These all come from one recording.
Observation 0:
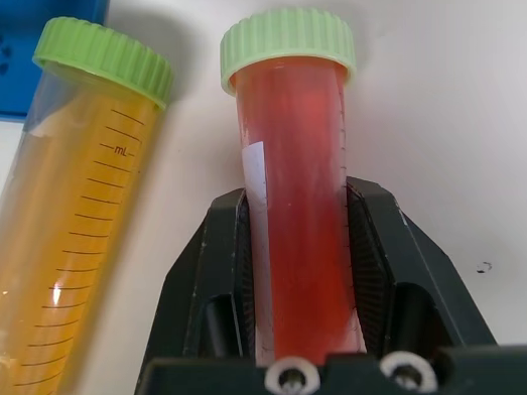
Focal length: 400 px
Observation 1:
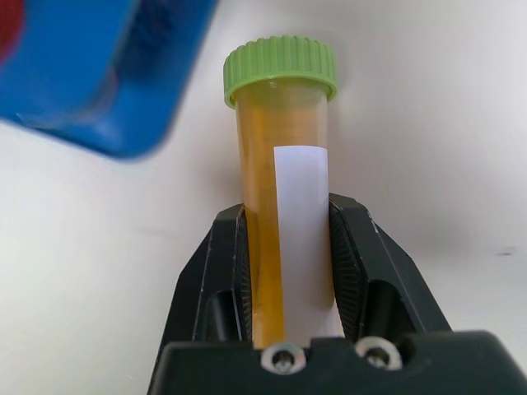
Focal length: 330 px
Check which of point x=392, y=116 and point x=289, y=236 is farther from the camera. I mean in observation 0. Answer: point x=392, y=116
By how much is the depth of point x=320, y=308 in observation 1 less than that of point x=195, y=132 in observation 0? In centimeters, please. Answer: 3.1 cm
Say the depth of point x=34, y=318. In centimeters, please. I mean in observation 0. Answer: 10.4 cm
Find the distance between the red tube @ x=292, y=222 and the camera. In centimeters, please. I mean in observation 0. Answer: 8.6 cm
